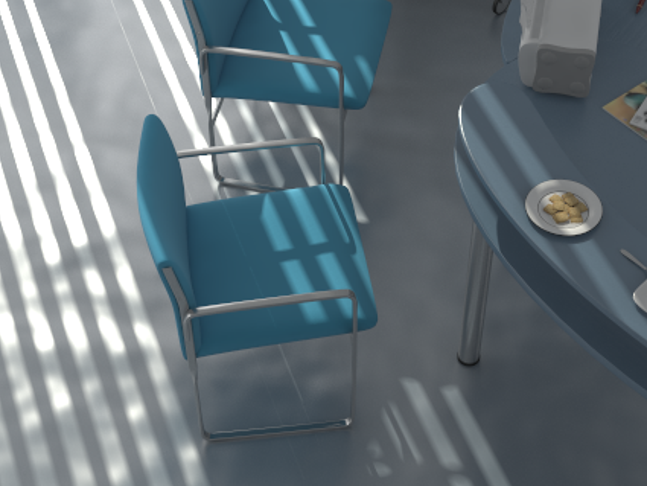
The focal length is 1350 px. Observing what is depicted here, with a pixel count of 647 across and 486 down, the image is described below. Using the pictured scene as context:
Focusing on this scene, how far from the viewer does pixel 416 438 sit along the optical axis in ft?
11.5

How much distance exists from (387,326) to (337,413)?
1.06ft

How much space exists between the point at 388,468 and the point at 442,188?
101 centimetres

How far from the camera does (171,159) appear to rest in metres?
3.33

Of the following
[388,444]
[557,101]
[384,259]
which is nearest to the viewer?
[557,101]

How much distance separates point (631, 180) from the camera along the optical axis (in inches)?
121

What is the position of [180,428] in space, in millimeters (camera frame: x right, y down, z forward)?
(-373, 485, 3533)

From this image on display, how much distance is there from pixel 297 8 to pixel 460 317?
1060 mm

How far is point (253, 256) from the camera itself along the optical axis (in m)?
3.40

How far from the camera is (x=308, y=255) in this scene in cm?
340

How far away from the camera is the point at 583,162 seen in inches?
122

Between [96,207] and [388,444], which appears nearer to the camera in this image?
[388,444]

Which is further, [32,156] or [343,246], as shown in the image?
[32,156]

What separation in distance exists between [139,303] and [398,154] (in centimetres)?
96

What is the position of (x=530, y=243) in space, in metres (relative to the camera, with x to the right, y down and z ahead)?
(0.43, 0.00, 2.77)

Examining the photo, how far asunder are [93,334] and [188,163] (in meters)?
0.70

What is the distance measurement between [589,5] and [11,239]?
5.94ft

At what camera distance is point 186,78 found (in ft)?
14.6

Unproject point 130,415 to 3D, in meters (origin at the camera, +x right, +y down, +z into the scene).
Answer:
(-0.51, 0.45, 3.56)

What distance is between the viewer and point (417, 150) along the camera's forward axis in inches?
166

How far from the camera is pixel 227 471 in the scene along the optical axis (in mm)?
3447

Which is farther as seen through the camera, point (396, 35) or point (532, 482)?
point (396, 35)

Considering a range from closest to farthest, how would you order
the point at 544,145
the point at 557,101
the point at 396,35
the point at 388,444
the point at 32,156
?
the point at 544,145
the point at 557,101
the point at 388,444
the point at 32,156
the point at 396,35
